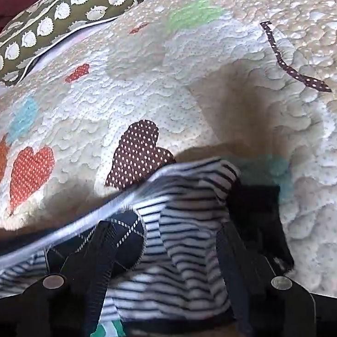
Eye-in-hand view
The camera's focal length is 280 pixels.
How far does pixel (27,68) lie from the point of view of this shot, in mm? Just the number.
499
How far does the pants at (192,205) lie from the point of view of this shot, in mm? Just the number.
175
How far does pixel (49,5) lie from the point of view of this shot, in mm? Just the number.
418
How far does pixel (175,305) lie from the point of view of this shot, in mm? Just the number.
146
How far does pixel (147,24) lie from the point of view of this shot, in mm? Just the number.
344
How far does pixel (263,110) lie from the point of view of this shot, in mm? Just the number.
190
